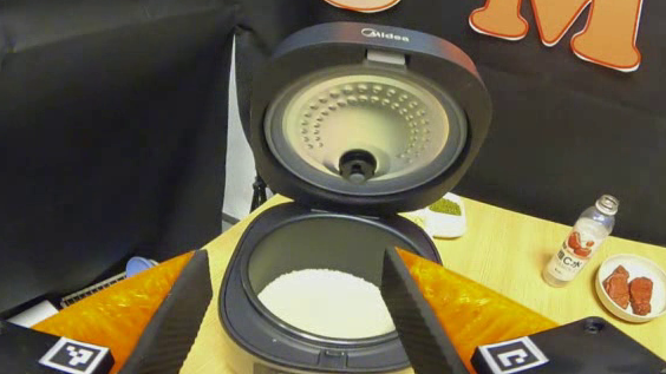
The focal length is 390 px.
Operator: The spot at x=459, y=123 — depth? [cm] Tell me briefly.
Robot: The depth of the spot at x=459, y=123 is 33.5 cm.
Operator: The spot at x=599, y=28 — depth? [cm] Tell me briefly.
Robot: The depth of the spot at x=599, y=28 is 51.5 cm.
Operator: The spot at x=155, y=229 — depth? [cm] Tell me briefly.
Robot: The depth of the spot at x=155, y=229 is 113.6 cm.
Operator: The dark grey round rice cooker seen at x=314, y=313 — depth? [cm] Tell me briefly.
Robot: The depth of the dark grey round rice cooker seen at x=314, y=313 is 44.0 cm.
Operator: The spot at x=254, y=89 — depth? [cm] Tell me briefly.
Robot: The depth of the spot at x=254, y=89 is 32.2 cm.
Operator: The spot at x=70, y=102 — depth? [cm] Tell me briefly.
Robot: The depth of the spot at x=70, y=102 is 59.4 cm.
